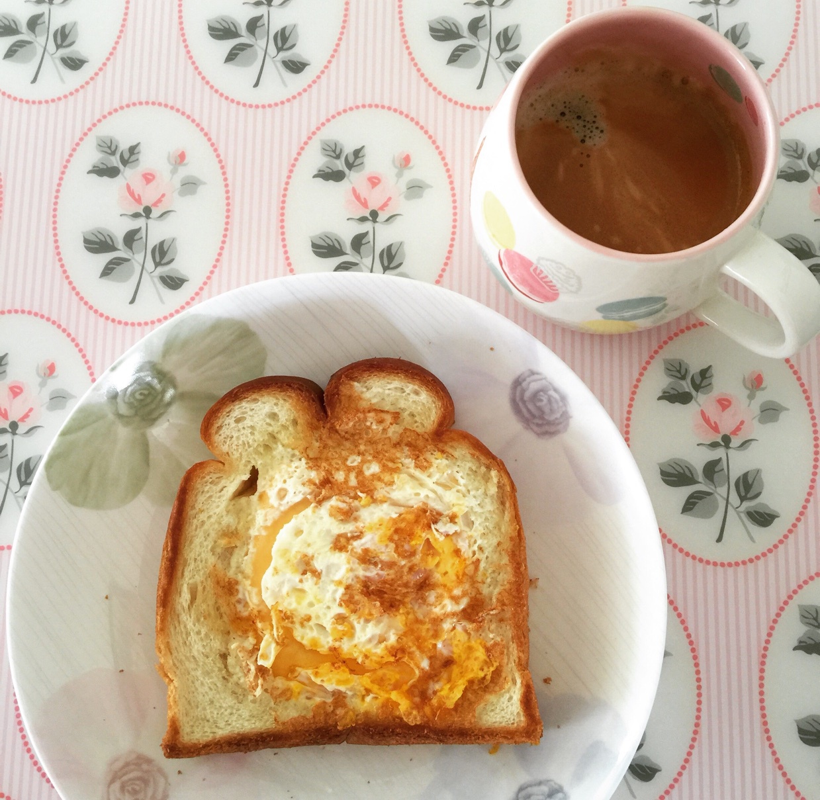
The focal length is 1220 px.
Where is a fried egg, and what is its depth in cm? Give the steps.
Pixel: (364, 584)
Opposite edges: (304, 459), (421, 720)
Apparent span = sqrt((421 - 304)**2 + (720 - 459)**2) = 286 px
Real span ~ 9.1 cm
Distance = focal length * real span / apparent span = 1220 * 9.1 / 286 = 38.8 cm
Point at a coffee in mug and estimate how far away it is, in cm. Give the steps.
Pixel: (633, 153)
Opposite edges: (521, 102), (748, 203)
Apparent span = sqrt((748 - 521)**2 + (203 - 102)**2) = 248 px
Real span ~ 7.5 cm
Distance = focal length * real span / apparent span = 1220 * 7.5 / 248 = 36.9 cm
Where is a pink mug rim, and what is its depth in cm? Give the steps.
Pixel: (745, 85)
Opposite edges: (521, 65), (772, 178)
Apparent span = sqrt((772 - 521)**2 + (178 - 65)**2) = 275 px
Real span ~ 7.8 cm
Distance = focal length * real span / apparent span = 1220 * 7.8 / 275 = 34.6 cm
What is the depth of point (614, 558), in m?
0.396
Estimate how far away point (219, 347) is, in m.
0.398
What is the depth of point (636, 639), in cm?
38.9
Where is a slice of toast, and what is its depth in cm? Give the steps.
Pixel: (343, 574)
Opposite edges: (339, 371), (349, 742)
Apparent span = sqrt((349 - 339)**2 + (742 - 371)**2) = 371 px
Real span ~ 11.9 cm
Distance = focal length * real span / apparent span = 1220 * 11.9 / 371 = 39.1 cm
